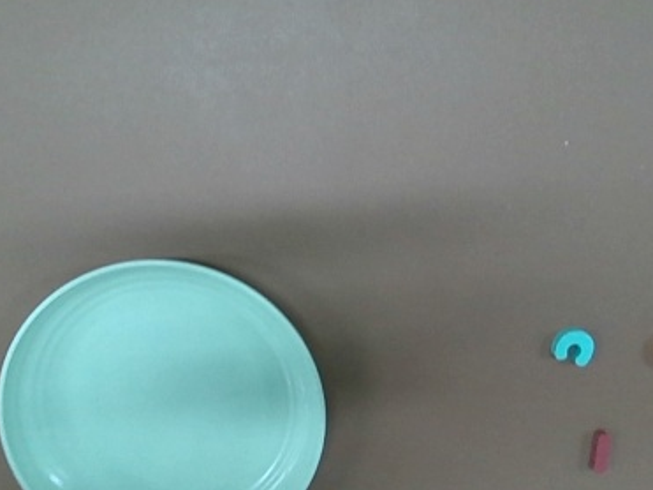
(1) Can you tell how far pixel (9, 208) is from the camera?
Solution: 397 millimeters from the camera.
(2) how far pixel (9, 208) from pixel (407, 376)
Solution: 263 millimeters
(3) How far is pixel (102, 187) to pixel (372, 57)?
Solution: Somewhere around 173 millimeters.
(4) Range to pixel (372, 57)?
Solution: About 399 millimeters.
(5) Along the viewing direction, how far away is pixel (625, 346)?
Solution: Close to 439 millimeters.
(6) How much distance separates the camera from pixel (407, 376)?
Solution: About 432 millimeters.
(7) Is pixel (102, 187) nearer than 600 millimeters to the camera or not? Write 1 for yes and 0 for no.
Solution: 1
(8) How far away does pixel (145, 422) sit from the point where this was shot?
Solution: 421 millimeters or so.
